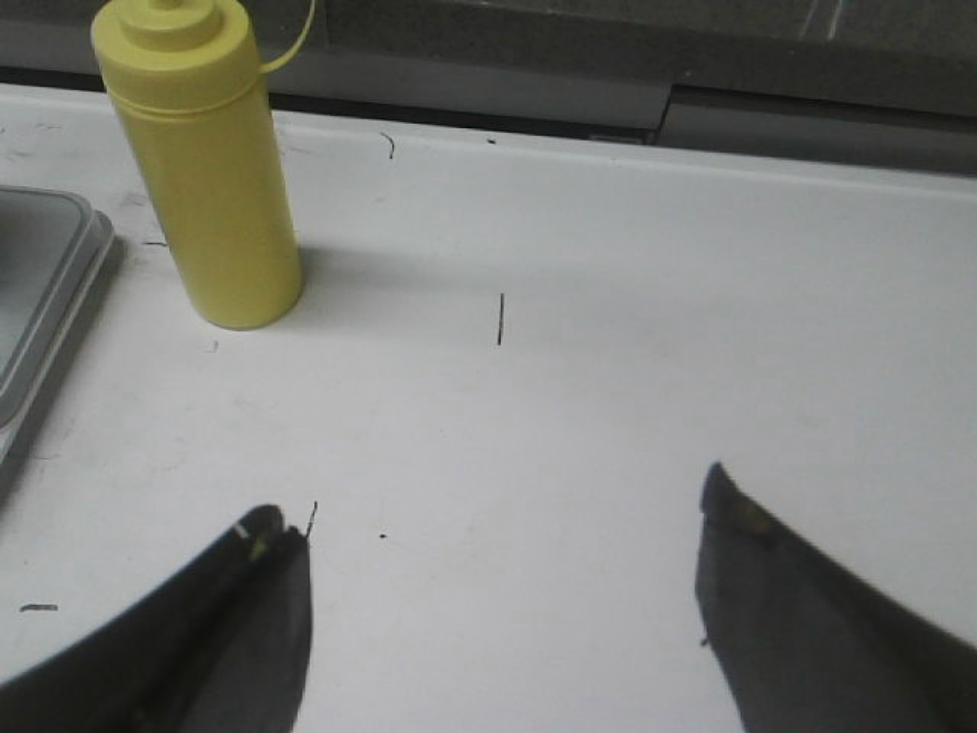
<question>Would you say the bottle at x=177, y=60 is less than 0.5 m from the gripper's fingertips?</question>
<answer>Yep</answer>
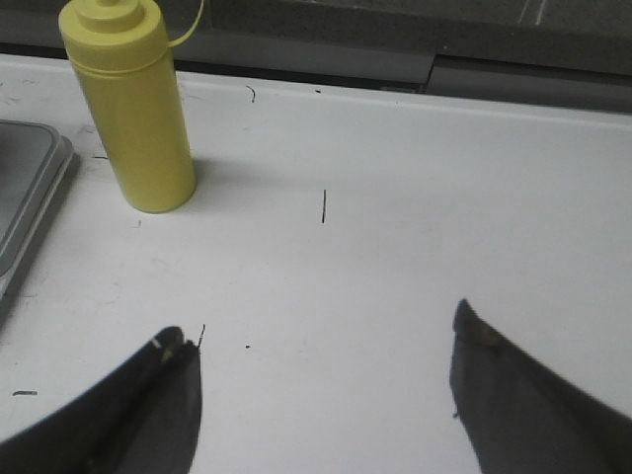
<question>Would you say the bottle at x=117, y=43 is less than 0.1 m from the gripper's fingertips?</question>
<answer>Nope</answer>
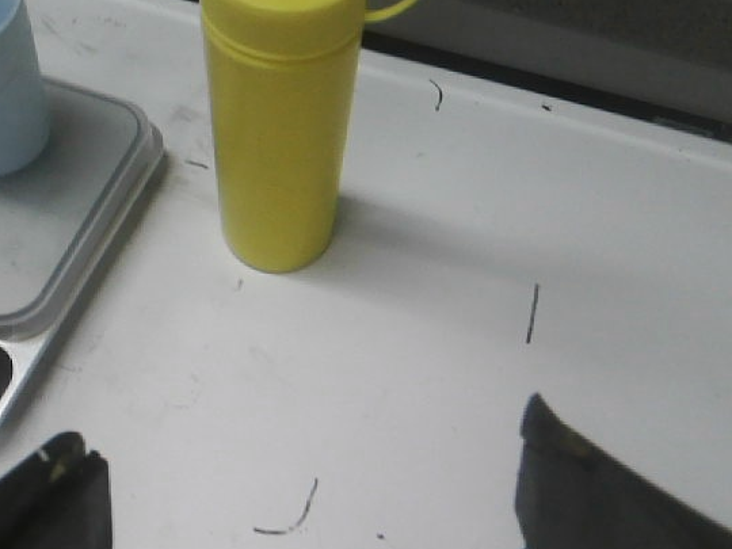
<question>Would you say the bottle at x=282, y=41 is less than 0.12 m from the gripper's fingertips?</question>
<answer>Nope</answer>
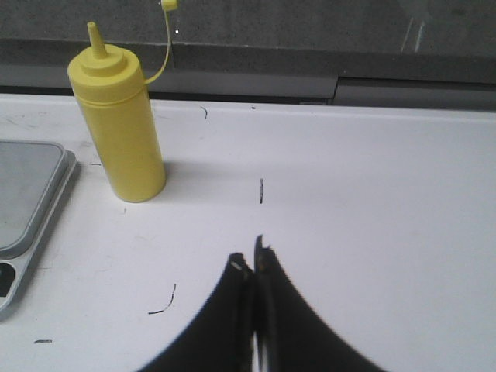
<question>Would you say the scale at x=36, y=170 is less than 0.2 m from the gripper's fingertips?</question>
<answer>Nope</answer>
